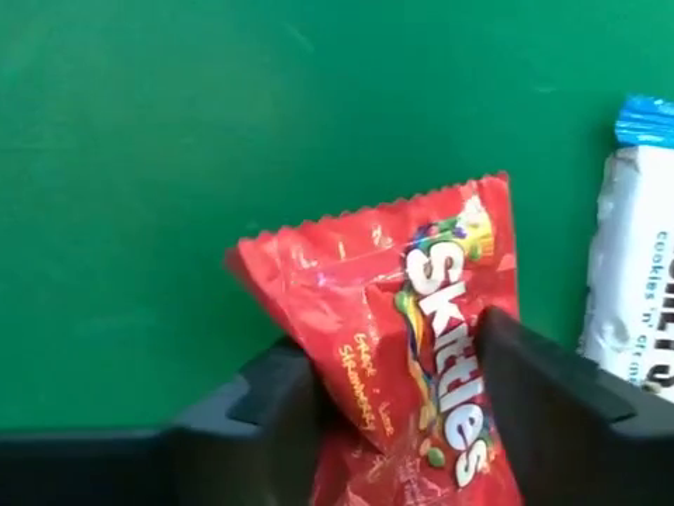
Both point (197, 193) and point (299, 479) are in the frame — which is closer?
point (299, 479)

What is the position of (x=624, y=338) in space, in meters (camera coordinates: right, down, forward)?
(0.066, 0.020, 0.101)

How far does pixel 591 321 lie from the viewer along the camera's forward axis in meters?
0.105

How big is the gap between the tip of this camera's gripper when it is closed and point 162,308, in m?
0.060

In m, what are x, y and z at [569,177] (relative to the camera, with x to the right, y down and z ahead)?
(0.054, -0.017, 0.102)

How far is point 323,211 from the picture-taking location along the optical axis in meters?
0.105

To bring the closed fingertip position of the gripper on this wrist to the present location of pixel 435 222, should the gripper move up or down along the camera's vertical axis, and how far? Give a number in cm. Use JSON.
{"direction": "up", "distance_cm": 2.5}

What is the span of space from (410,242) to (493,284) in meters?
0.022

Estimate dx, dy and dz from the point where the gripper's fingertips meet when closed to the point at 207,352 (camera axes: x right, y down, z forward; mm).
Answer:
(-49, 5, 5)

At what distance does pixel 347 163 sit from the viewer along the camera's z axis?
103mm

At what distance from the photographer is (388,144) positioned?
0.102 m

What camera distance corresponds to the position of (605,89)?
98 millimetres

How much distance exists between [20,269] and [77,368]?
0.027 m

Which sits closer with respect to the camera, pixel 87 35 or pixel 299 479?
pixel 299 479

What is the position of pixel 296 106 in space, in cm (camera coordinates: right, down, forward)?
(-0.9, -3.2, 10.1)

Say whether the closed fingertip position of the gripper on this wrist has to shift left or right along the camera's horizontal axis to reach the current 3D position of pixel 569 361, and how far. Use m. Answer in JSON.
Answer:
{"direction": "right", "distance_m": 0.022}

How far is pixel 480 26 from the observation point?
9.7 cm

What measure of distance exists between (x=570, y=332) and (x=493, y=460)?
0.036 metres

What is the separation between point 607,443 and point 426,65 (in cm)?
8.0

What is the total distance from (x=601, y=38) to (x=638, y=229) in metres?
0.043

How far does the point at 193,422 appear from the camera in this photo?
0.058 metres

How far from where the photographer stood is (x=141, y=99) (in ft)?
0.336

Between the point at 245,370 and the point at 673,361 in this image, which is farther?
the point at 673,361

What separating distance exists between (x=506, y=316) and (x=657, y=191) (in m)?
0.043

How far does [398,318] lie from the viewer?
3.40 inches
